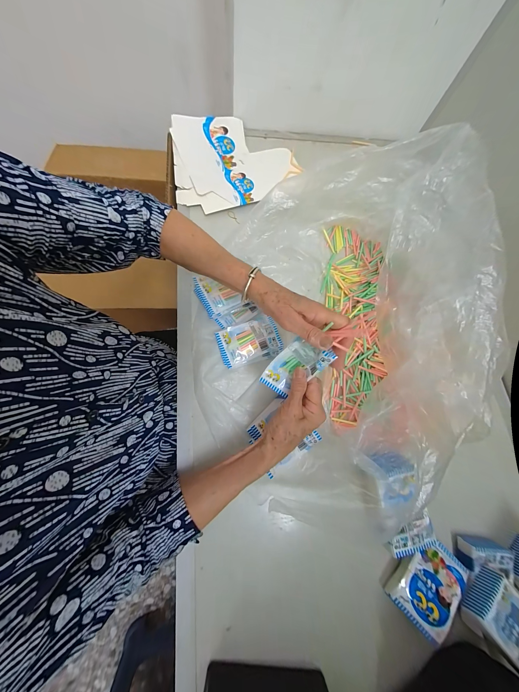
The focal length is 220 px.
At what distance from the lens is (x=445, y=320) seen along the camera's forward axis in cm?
31.3

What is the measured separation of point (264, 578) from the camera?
12.88 inches

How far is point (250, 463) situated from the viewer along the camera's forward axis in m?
0.290

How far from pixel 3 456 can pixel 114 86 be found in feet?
3.153

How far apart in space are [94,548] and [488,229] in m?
0.581

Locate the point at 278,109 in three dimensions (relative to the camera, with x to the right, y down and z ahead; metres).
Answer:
(0.047, -0.594, 0.557)

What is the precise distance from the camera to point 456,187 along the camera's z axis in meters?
0.297

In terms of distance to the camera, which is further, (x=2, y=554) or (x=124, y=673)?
(x=124, y=673)

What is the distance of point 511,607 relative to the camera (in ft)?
0.997

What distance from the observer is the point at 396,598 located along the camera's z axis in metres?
0.309

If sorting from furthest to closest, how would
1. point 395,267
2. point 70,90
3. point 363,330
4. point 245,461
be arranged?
1. point 70,90
2. point 363,330
3. point 395,267
4. point 245,461

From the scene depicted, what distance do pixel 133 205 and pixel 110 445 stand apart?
283 millimetres

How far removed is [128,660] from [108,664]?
0.417 ft

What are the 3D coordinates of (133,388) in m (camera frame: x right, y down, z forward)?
(-0.164, 0.056, 0.290)

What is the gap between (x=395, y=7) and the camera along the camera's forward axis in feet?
1.456

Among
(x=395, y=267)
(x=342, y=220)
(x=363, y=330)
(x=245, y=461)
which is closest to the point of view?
(x=245, y=461)

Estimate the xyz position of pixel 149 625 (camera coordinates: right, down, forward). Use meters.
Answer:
(-0.380, 0.963, 0.767)

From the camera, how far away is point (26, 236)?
0.617ft

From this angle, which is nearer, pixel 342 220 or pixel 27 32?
pixel 342 220

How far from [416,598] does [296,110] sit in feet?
3.196

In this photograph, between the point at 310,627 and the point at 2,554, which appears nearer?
the point at 2,554

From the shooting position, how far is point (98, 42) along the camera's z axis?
0.553 m

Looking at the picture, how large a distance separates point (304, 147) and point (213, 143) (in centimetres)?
24.9
